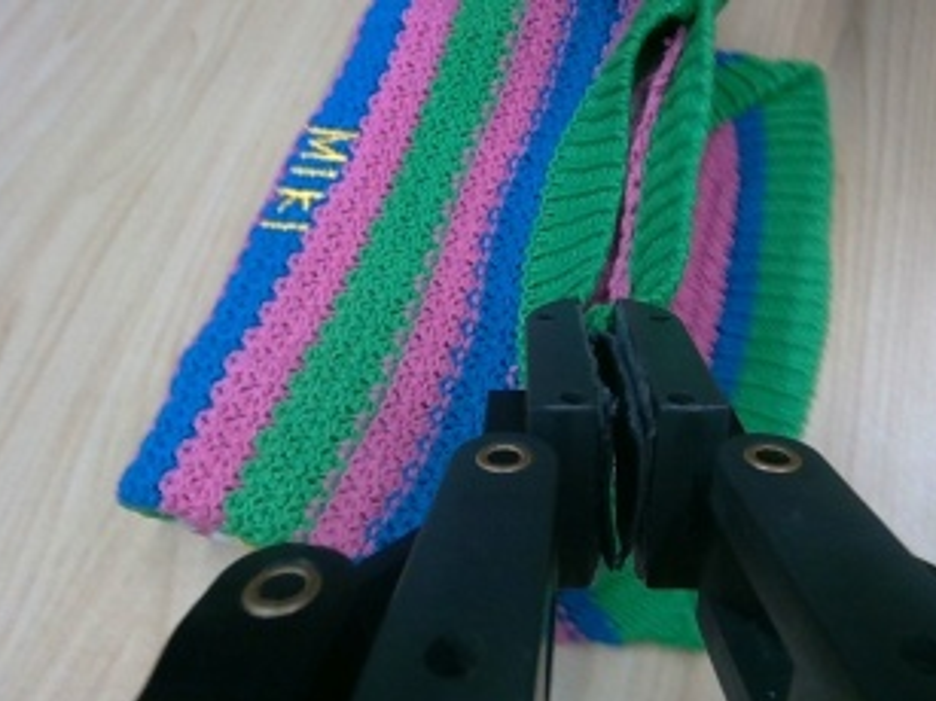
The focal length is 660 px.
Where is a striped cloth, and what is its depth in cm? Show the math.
Location: (547, 156)
Opposite edges: (230, 278), (827, 278)
Span in the image = 827 - 230 = 597 px
Actual span: about 14.0 cm
Depth = focal length * actual span / span in the image = 660 * 14.0 / 597 = 15.5 cm
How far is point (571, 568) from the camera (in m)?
0.09
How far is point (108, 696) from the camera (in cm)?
14.8
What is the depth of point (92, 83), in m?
0.25
